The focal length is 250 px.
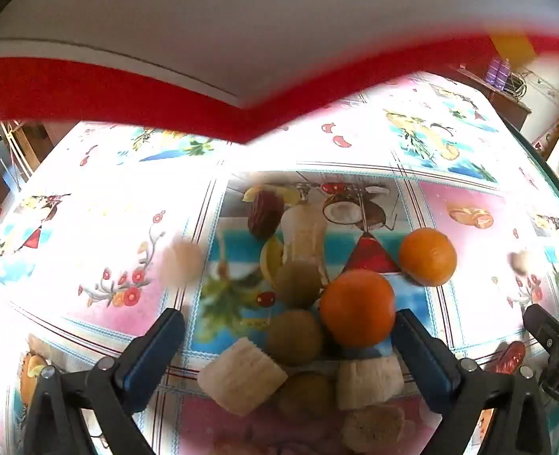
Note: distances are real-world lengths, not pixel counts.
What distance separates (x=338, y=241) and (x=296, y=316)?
0.06 metres

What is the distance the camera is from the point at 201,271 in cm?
12.6

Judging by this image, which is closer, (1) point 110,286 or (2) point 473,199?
(1) point 110,286

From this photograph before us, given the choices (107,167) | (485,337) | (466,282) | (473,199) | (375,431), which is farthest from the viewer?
(107,167)

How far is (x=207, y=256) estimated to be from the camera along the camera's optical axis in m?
0.13

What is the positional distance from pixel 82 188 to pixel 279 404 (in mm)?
246

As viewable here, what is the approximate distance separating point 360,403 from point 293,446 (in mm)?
37

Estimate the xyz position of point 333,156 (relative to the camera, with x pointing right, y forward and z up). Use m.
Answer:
(0.042, 0.186, 0.056)

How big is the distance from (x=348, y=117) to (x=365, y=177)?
103 mm

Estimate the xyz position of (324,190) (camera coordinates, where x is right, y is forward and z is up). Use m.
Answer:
(0.030, 0.161, 0.025)

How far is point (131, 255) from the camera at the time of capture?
0.13 meters

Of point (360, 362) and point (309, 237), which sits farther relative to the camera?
point (309, 237)

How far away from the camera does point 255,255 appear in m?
0.13

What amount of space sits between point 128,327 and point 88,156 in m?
0.23

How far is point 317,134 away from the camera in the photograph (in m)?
0.21

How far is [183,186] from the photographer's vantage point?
0.553 feet

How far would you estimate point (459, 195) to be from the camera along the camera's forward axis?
161 millimetres

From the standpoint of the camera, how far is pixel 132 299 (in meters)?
0.11

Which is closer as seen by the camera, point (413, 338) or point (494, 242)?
point (413, 338)

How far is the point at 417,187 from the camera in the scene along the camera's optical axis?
16.5 cm

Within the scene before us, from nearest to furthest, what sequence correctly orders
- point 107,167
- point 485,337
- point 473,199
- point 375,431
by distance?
point 375,431 → point 485,337 → point 473,199 → point 107,167

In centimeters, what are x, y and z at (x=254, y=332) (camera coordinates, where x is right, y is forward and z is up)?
(-1.2, 10.5, -4.8)

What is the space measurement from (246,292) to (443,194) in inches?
6.42
